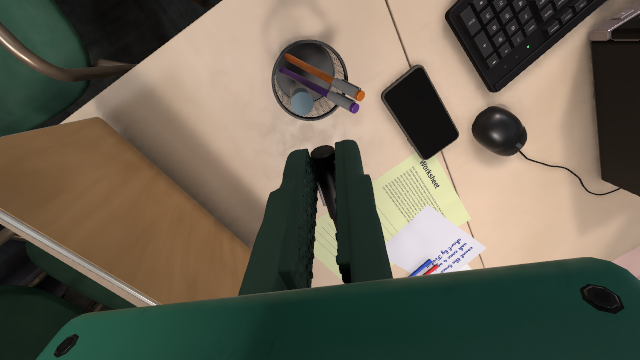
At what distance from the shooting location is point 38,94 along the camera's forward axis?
576mm

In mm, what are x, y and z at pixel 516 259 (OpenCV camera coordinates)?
(460, 186, 602)

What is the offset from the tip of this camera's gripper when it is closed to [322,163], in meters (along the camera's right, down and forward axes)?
(-0.002, 0.010, -0.027)

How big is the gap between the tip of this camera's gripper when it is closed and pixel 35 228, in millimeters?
197

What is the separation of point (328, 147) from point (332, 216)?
39 millimetres

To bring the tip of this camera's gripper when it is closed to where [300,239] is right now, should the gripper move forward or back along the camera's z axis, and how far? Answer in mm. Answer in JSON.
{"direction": "back", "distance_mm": 61}

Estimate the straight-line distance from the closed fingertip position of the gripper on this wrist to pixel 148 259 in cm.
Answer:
20.6

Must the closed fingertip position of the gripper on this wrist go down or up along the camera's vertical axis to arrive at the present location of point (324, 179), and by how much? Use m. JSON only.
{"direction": "down", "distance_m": 0.018}

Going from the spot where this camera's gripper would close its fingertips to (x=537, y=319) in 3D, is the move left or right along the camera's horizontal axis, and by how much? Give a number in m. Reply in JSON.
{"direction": "right", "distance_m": 0.027}

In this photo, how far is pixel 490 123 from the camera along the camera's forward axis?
40.0 centimetres

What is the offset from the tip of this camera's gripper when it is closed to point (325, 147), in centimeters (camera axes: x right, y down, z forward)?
(-0.1, 0.3, -2.2)

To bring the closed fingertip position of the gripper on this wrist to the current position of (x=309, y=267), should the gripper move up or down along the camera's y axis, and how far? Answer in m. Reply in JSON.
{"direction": "down", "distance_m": 0.048}

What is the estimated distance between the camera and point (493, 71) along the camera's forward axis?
14.70 inches

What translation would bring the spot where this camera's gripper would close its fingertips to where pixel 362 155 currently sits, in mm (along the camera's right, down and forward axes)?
(67, -23, 285)

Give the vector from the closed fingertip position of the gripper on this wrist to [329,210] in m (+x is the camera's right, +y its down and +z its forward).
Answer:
(0.001, 0.034, -0.007)

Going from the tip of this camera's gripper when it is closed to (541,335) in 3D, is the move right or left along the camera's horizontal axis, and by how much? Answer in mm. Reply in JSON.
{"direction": "right", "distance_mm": 26}

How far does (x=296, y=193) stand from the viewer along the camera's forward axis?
0.320ft

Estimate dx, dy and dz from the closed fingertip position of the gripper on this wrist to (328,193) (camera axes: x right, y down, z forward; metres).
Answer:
(0.001, 0.025, -0.016)
